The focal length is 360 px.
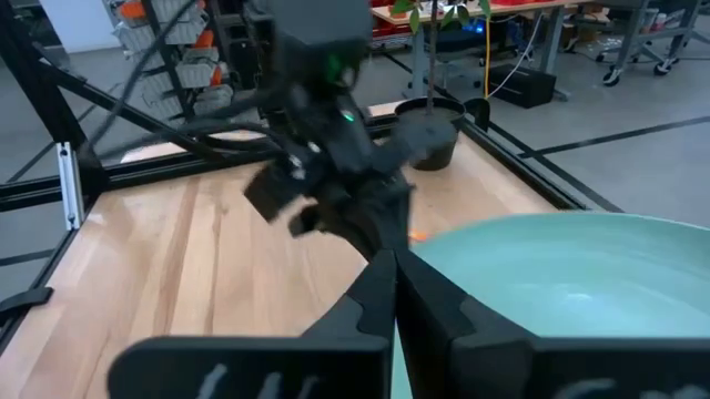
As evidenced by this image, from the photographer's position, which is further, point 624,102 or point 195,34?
point 624,102

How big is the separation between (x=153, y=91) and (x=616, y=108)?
124.81 inches

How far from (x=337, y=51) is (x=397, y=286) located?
0.18 m

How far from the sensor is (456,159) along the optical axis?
655mm

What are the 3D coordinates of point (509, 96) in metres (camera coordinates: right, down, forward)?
(1.195, -0.817, 2.803)

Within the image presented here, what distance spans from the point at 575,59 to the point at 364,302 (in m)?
4.33

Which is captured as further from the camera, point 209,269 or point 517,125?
point 517,125

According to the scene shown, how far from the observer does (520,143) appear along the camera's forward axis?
227.4 centimetres

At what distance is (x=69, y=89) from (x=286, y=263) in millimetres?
443

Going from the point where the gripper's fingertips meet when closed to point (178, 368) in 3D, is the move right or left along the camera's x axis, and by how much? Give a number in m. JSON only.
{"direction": "left", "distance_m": 0.028}

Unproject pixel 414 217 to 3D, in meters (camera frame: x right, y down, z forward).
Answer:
(0.084, 0.024, 0.529)

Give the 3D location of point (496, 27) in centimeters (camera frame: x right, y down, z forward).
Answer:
(132.2, -165.1, 338.8)

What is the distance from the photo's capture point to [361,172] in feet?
0.82

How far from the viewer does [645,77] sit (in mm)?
3029

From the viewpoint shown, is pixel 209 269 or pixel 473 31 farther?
pixel 473 31

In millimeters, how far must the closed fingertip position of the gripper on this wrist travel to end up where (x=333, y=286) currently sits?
338

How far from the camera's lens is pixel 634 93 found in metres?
2.78

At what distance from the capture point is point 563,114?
2.57 m

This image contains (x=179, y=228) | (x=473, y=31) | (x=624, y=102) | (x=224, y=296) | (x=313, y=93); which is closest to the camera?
(x=313, y=93)

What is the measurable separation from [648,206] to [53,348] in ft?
7.11

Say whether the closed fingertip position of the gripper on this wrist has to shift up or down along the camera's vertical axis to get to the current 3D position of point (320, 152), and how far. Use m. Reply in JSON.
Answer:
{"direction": "up", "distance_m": 0.053}

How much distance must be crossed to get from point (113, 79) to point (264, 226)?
392.7 cm

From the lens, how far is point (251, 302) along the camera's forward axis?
0.42 meters

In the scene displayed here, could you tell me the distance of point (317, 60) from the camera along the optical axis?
229mm

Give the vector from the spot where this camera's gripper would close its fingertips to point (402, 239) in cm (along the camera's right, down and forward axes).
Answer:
(2.4, 1.1, 16.8)

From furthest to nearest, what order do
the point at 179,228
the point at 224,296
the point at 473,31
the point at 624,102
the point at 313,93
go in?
the point at 473,31, the point at 624,102, the point at 179,228, the point at 224,296, the point at 313,93

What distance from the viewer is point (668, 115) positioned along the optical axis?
242.7cm
